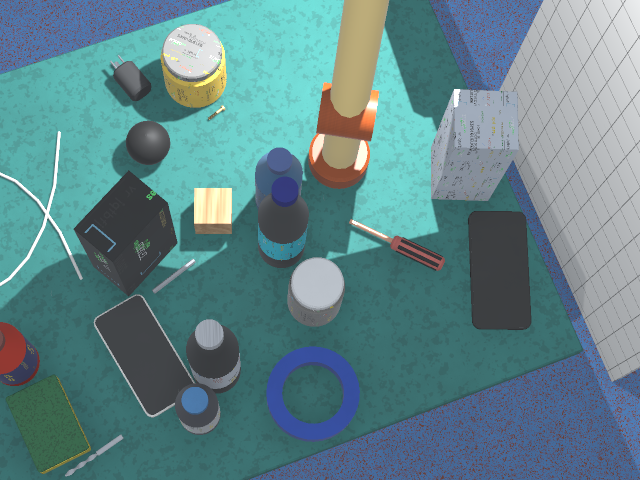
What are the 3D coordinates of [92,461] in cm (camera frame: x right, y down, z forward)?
(-27.6, 26.9, 145.1)

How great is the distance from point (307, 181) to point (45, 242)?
0.345m

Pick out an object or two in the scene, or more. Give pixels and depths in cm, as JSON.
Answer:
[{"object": "jar", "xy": [315, 291], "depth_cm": 141.7}, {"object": "box", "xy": [127, 233], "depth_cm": 135.2}]

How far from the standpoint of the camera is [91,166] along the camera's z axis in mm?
1553

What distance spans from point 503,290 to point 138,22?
4.404 feet

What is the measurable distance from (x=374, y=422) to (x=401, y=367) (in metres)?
0.077

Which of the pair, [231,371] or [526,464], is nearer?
[231,371]

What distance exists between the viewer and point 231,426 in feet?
4.824

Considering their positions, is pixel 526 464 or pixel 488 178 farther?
pixel 526 464

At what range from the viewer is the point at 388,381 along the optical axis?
1.495 metres

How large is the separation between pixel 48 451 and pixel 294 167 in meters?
0.448

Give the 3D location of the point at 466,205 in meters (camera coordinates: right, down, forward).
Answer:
(0.192, -0.045, 1.563)

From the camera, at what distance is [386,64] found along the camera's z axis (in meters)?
1.612

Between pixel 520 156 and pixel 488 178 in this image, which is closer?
pixel 488 178

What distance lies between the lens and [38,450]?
4.677 ft

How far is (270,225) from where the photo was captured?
4.535ft

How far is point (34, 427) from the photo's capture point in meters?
1.433

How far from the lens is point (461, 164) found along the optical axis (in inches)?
56.34
